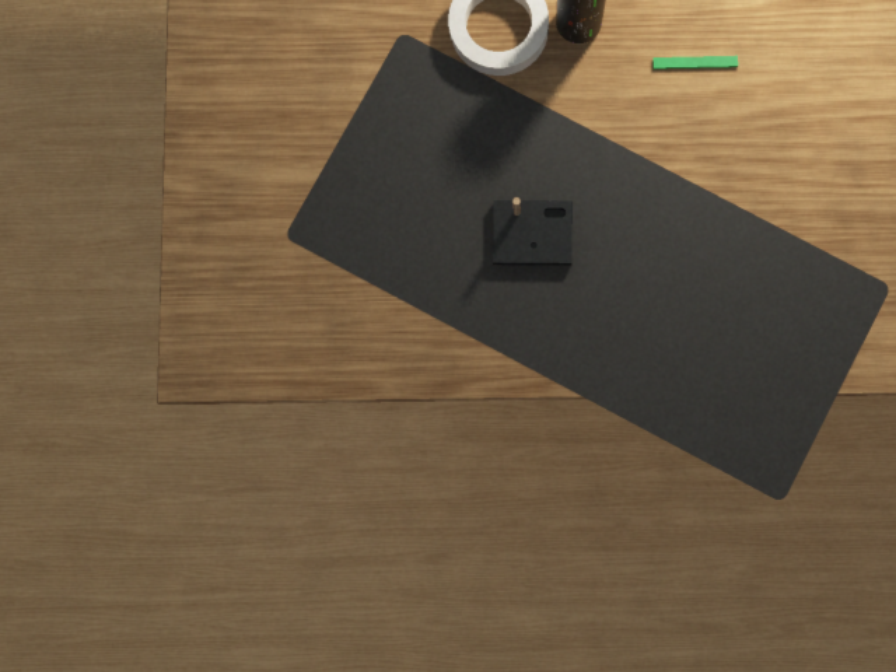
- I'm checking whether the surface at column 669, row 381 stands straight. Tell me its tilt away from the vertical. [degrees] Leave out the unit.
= 90
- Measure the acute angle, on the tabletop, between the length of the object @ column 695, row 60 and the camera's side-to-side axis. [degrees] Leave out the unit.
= 1
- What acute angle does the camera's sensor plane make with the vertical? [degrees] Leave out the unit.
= 82
